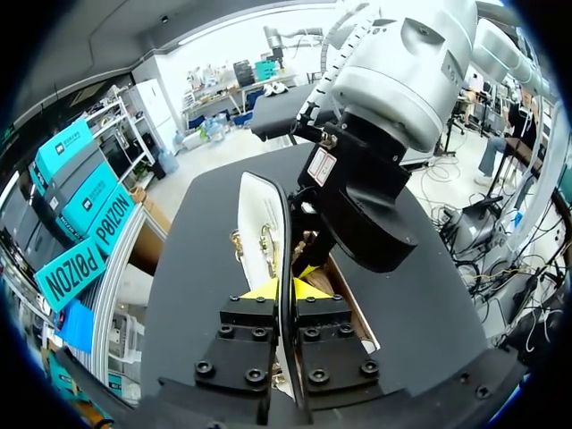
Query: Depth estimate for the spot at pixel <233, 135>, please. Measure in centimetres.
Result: 354.8 cm
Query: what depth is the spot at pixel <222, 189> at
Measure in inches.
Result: 24.0 in
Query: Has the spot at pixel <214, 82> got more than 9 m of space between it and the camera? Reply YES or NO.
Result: NO
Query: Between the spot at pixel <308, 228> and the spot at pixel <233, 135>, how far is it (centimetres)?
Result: 388.8 cm
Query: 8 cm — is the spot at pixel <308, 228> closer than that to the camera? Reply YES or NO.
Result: NO
